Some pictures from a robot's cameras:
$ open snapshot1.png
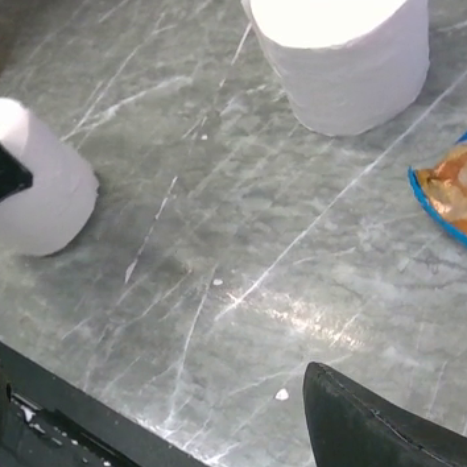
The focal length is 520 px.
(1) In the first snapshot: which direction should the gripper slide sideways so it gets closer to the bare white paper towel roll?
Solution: right
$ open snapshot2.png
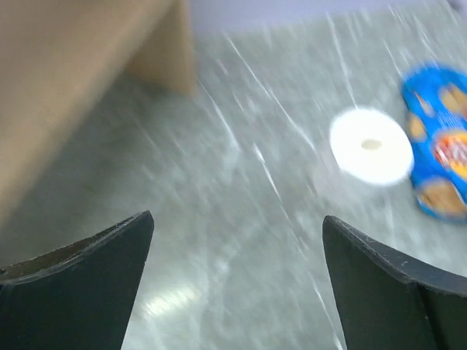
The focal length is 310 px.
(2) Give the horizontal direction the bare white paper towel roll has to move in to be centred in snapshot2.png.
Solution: left
